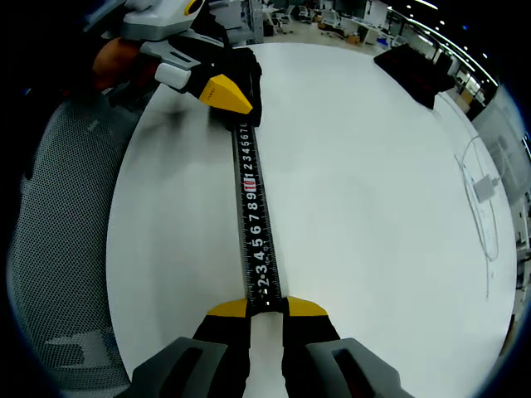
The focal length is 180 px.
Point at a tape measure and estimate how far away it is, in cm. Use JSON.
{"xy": [259, 260], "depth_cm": 11.5}
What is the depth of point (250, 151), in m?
0.153
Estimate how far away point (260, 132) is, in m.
0.187
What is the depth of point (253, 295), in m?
0.105
